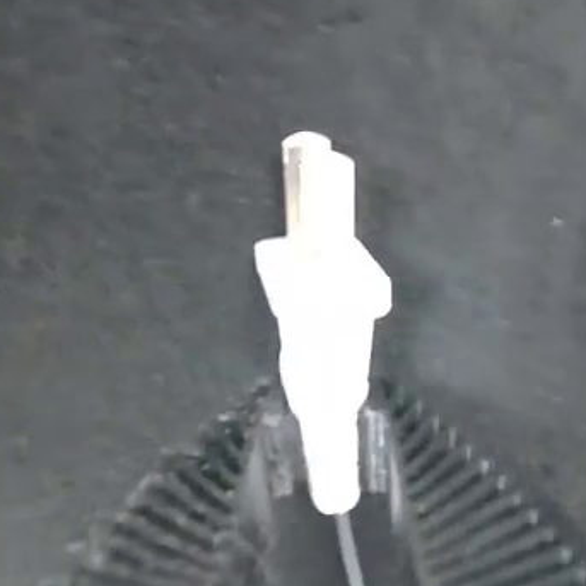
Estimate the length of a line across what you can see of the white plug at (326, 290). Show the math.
Physical size ≈ 4.6 cm
Opposite edges: (293, 135), (358, 434)
Apparent size = √((358 - 293)² + (434 - 135)²) = 306 px
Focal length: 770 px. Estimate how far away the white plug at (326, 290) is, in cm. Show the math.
Depth = focal length · physical size / apparent size = 770 · 4.6 / 306 = 11.6 cm
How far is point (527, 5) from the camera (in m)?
0.105
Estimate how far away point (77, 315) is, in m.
0.114
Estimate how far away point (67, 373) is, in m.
0.117
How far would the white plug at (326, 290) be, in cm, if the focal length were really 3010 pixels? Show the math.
Depth = focal length · physical size / apparent size = 3010 · 4.6 / 306 = 45.2 cm
